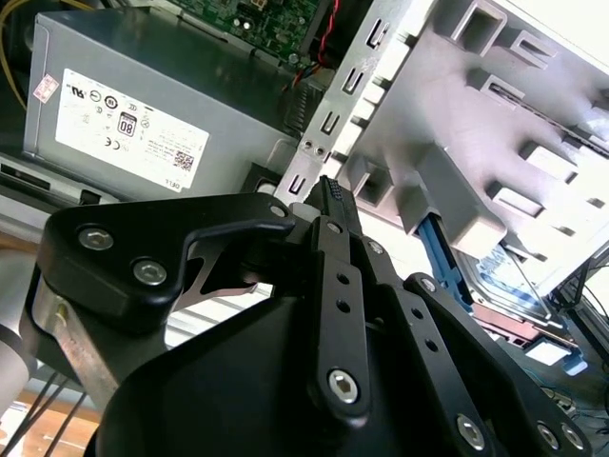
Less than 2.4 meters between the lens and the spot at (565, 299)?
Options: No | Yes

Yes

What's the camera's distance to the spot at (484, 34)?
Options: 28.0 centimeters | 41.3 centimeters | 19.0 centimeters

28.0 centimeters

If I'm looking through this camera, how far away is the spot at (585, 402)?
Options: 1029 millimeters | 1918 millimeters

1918 millimeters

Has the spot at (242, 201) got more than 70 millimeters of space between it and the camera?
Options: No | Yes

Yes

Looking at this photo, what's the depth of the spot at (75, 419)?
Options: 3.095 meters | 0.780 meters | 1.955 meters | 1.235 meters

0.780 meters

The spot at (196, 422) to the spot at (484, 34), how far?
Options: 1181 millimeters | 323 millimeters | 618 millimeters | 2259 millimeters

323 millimeters

